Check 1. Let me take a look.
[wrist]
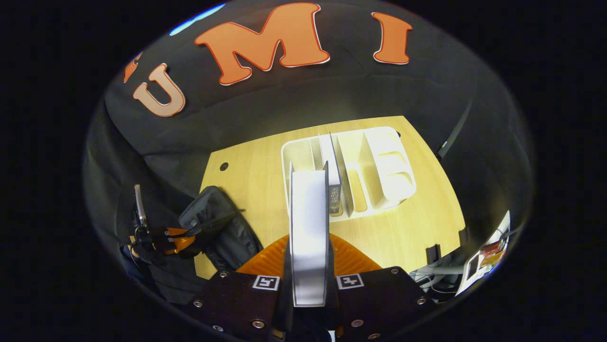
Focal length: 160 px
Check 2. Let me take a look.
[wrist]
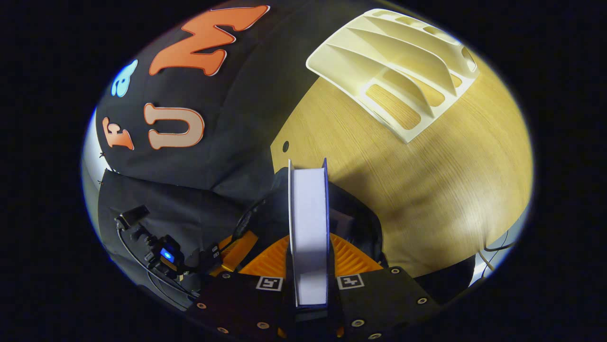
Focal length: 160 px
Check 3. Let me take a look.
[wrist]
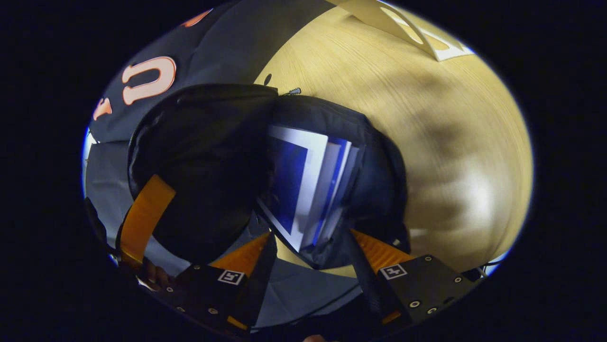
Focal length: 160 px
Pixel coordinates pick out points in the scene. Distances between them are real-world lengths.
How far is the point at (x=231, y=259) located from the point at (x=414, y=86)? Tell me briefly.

About 26.1cm apart.

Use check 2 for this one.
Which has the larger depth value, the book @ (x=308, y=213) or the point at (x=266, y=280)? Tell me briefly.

The more distant is the book @ (x=308, y=213).

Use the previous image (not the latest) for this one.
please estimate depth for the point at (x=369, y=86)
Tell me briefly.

It's 30.9cm away.

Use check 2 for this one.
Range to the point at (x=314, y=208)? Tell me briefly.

Looks like 12.8cm.

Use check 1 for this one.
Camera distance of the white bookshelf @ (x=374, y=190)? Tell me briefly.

Maybe 41.0cm.

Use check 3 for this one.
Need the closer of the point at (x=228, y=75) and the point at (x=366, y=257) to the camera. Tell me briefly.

It looks like the point at (x=366, y=257) is nearer.

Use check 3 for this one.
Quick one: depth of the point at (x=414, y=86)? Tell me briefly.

Estimated at 10.9cm.

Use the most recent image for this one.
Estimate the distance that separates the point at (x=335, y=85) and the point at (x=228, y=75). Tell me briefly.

Looks like 48.8cm.

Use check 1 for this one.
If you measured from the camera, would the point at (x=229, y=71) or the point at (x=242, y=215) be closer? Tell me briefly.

The point at (x=229, y=71) is closer.

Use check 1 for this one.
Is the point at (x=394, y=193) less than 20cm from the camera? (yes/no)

no

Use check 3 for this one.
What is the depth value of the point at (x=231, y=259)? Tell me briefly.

I'd say 8.7cm.

